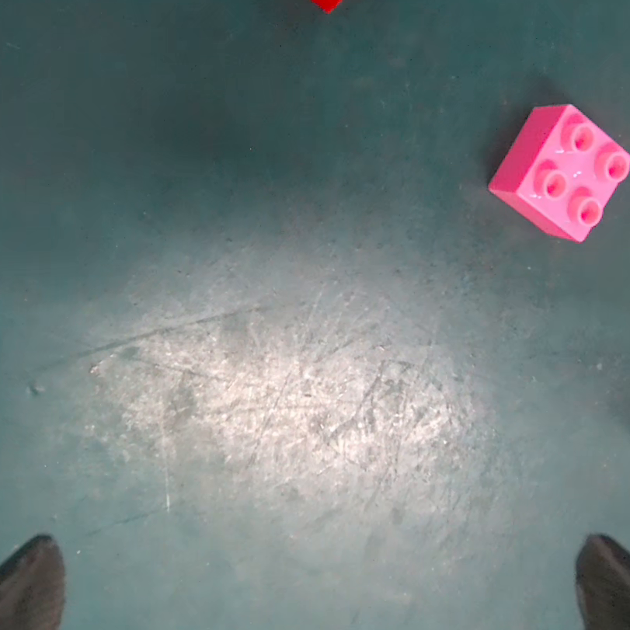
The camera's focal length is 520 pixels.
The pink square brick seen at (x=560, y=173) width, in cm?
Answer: Approx. 3.5 centimeters.
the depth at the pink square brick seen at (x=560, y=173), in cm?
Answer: Approx. 16.5 centimeters.
